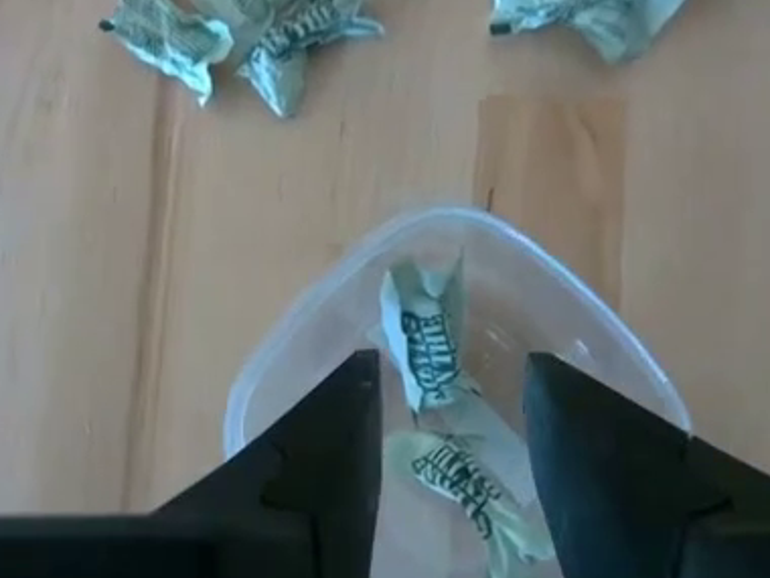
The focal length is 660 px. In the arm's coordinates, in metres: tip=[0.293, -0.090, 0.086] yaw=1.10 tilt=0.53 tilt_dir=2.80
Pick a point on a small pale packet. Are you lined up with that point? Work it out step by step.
Small pale packet: pixel (426, 455)
Going straight down, the gripper lands at: (452, 381)
Error right in the image ≈ -0.007 m
Error up in the image ≈ -0.021 m
Image right, in the arm's axes = (cos(yaw), sin(yaw)) = (cos(1.10), sin(1.10)) = (0.454, 0.891)
Image up, in the arm's axes = (-sin(yaw), cos(yaw)) = (-0.891, 0.454)
Move = error right · image right + error up · image up = -0.007 · (0.454, 0.891) + (-0.021) · (-0.891, 0.454) = (0.016, -0.016) m
Target = tip + move = (0.293, -0.090) + (0.016, -0.016) = (0.309, -0.106) m
Distance to move = √(0.016² + (-0.016)²) = 0.023 m
Lined up (within 0.02 m)? 0.023 ≥ 0.02, so no
